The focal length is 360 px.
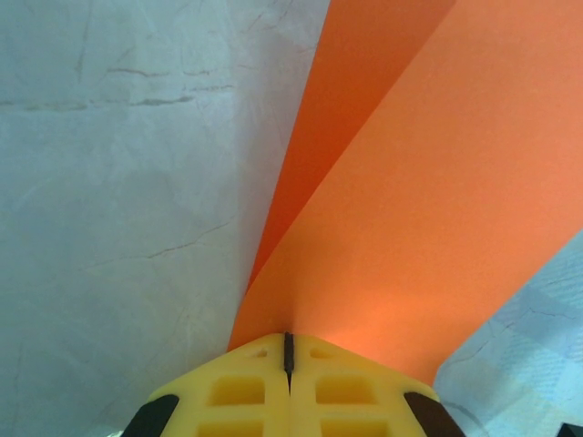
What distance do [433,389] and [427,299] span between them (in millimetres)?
61

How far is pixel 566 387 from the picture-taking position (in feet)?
0.964

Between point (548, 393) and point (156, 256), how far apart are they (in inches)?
12.85

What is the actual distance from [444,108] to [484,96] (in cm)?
1.4

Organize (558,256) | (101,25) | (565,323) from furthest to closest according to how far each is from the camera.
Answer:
(565,323) → (558,256) → (101,25)

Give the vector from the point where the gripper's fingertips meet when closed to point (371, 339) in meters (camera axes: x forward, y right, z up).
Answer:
(0.019, 0.026, -0.002)

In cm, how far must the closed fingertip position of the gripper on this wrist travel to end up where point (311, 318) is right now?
1.1

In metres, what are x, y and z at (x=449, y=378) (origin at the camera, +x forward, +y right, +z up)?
(0.159, 0.073, -0.071)

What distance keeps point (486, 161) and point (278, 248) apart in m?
0.068

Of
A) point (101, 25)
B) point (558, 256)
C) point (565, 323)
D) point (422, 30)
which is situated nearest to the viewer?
point (101, 25)

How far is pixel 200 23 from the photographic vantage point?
0.194 feet

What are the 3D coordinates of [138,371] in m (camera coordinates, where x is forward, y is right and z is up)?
(0.073, -0.030, -0.031)

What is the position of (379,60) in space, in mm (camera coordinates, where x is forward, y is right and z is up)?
(75, 20, 34)

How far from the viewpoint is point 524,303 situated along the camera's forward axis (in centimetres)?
18.2

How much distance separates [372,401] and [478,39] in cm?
8.3

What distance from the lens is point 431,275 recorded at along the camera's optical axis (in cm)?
11.4

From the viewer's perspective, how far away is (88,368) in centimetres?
6.7

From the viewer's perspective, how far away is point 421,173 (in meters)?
0.092

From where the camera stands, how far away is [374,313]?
10.6cm

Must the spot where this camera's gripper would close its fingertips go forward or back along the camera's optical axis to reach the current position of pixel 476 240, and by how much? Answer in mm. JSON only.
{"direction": "forward", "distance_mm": 25}

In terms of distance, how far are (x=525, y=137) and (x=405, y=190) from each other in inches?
1.74

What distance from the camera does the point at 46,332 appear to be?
6.1cm

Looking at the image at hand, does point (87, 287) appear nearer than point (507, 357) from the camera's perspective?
Yes

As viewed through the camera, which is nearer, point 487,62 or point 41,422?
point 41,422

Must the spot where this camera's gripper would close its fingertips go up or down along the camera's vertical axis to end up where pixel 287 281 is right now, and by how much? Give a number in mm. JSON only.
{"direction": "up", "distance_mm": 21}

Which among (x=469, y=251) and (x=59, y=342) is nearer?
(x=59, y=342)

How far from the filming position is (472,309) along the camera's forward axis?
0.142m
